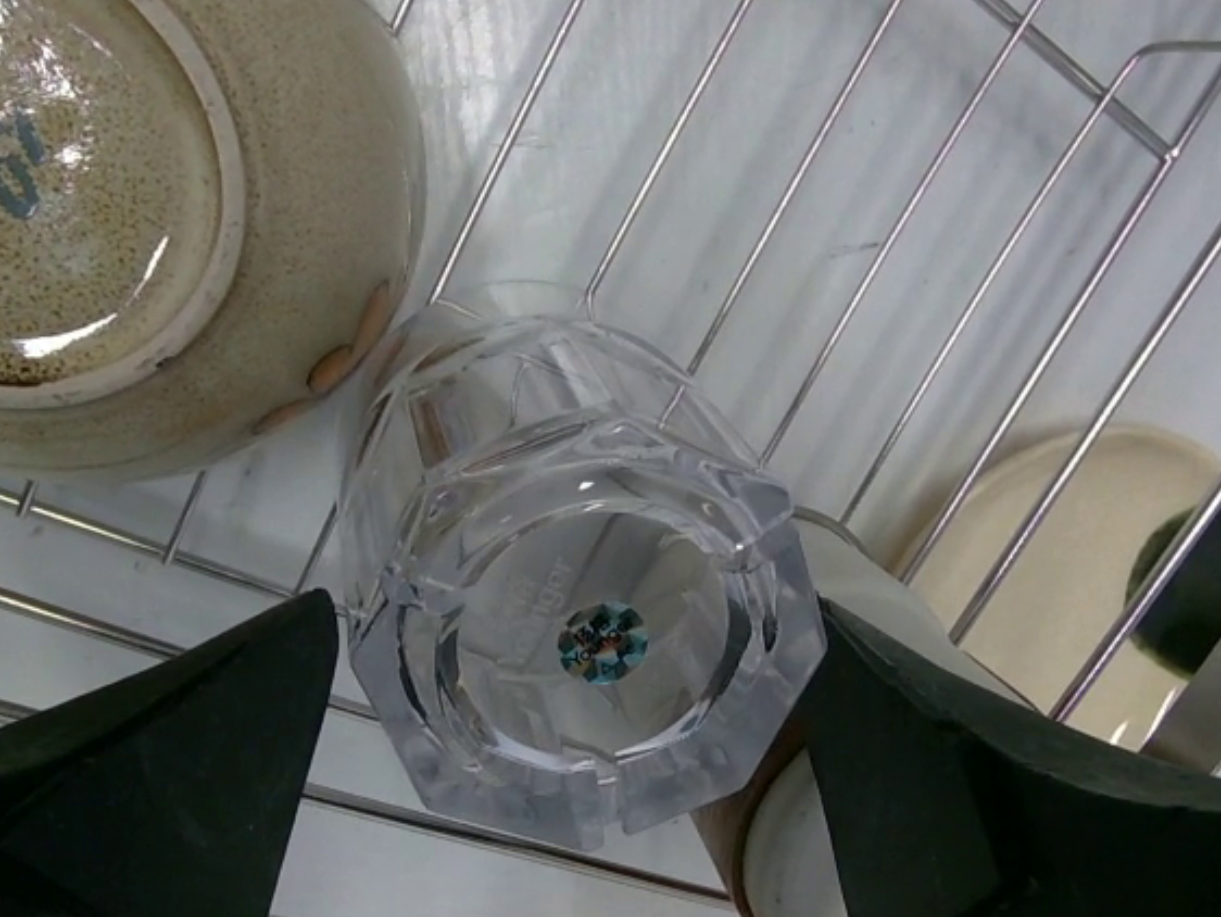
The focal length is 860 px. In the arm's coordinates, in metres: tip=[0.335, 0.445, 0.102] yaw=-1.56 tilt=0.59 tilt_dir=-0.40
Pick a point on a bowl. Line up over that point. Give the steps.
Bowl: at (150, 194)
Where the gripper would land: (561, 612)
Offset right in the picture ≈ -0.054 m
Offset up in the picture ≈ 0.070 m
Picture right, in the arm's axes = (cos(yaw), sin(yaw)) = (cos(-1.56), sin(-1.56)) = (0.011, -1.000)
Picture up, in the arm's axes = (-sin(yaw), cos(yaw)) = (1.000, 0.011)
Move = offset right × picture right + offset up × picture up = -0.054 × (0.011, -1.000) + 0.070 × (1.000, 0.011) = (0.069, 0.055) m
New position = tip + move = (0.335, 0.445) + (0.069, 0.055) = (0.404, 0.500) m
Distance to move = √(0.069² + 0.055²) = 0.088 m
Already lined up (within 0.02 m)? 0.088 ≥ 0.02, so no
